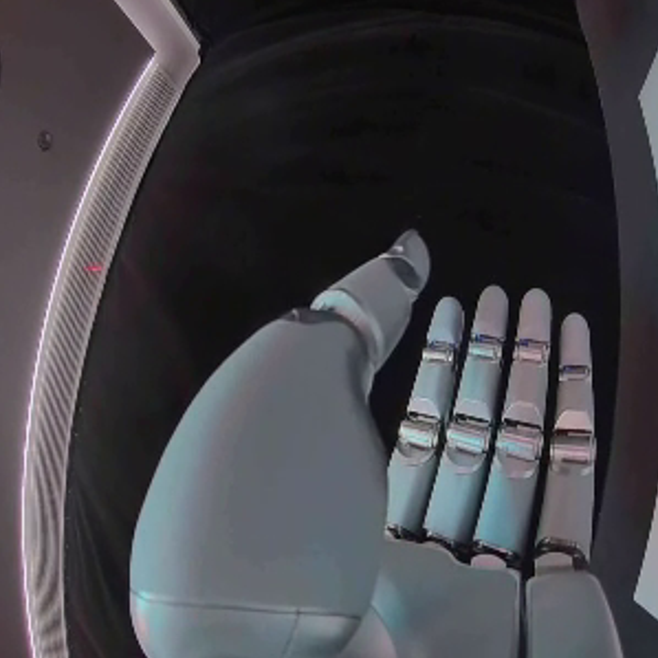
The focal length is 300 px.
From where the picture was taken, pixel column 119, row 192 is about 116.5 cm away.
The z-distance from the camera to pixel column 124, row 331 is 103.1 cm.
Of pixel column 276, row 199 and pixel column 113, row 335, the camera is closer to pixel column 276, row 199.
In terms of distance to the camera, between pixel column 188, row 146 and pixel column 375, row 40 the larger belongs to pixel column 188, row 146.
